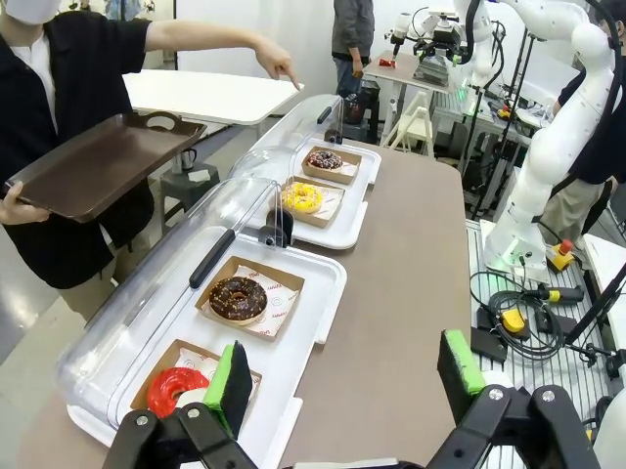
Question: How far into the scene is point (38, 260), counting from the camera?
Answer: 22.2 inches

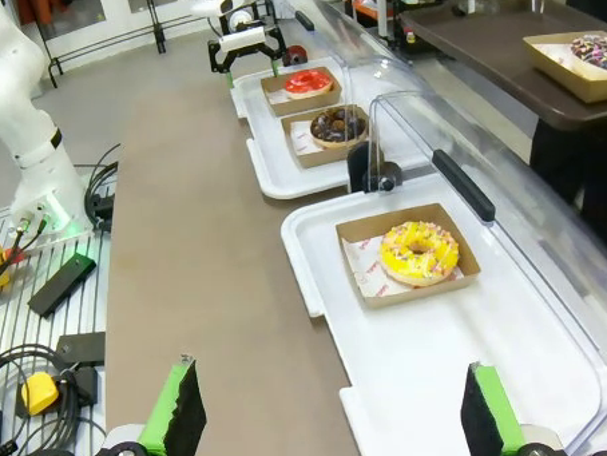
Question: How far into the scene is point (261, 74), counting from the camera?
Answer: 40.6 inches

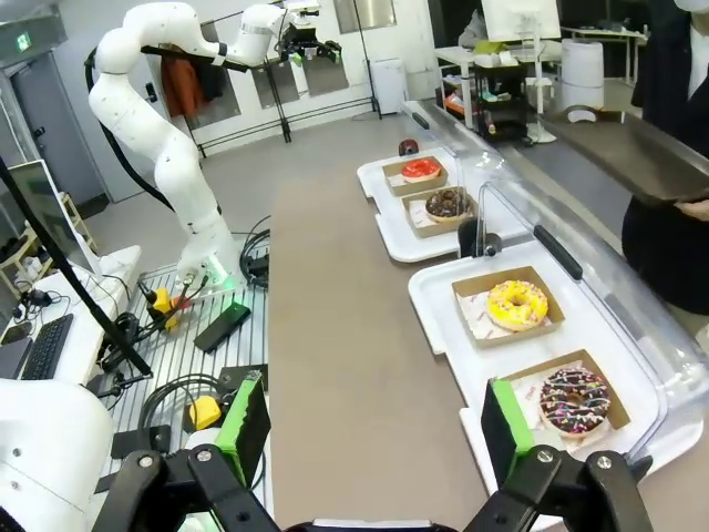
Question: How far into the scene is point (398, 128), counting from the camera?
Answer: 139.6 inches

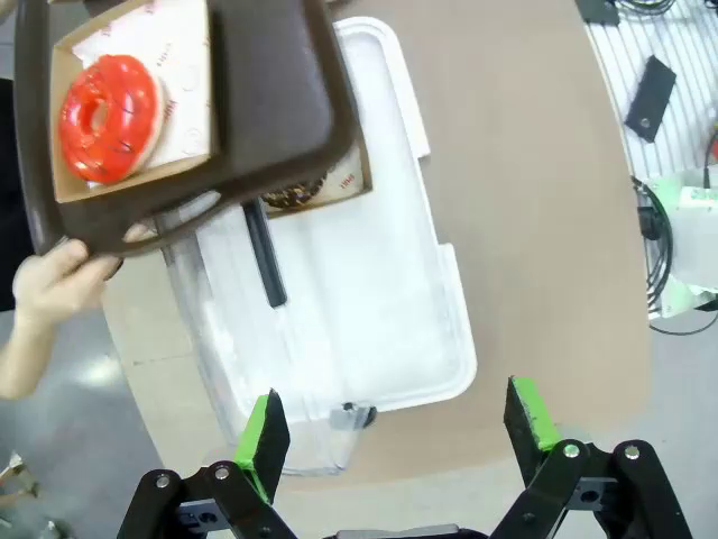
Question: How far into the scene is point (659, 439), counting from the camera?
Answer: 49.0 inches

